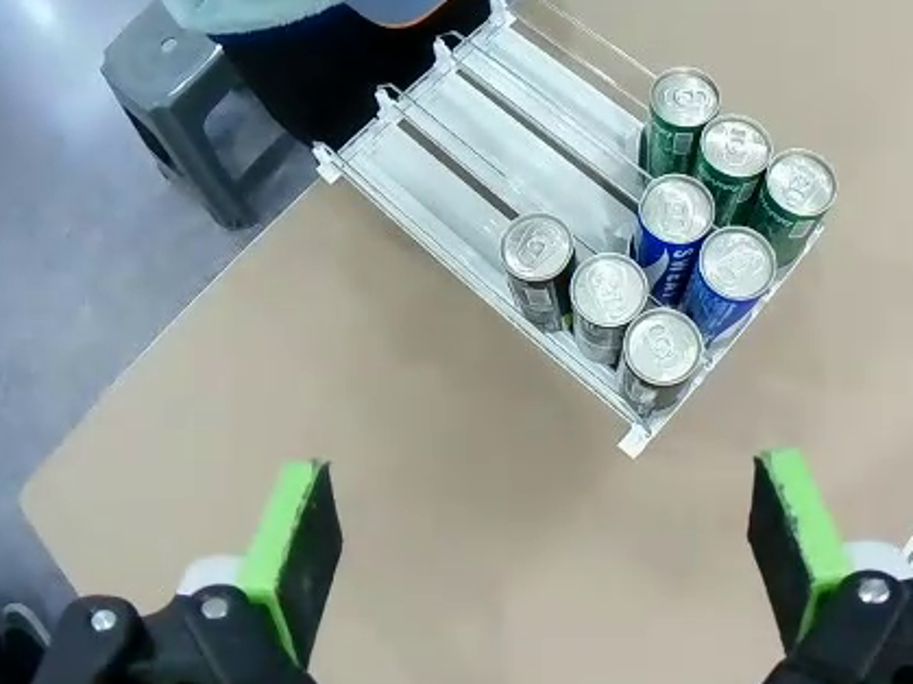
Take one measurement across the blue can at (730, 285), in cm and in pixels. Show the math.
Actual size ≈ 4.7 cm
Edges: (699, 259), (754, 305)
Size in pixels = √((754 - 699)² + (305 - 259)²) = 72 px
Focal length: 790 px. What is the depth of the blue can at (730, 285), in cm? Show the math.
Depth = focal length × actual size / size in pixels = 790 × 4.7 / 72 = 51.6 cm
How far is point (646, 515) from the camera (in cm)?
57.5
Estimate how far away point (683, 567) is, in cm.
55.8
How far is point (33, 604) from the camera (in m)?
1.296
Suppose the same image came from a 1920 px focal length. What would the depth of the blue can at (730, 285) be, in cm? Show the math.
Depth = focal length × actual size / size in pixels = 1920 × 4.7 / 72 = 125.3 cm
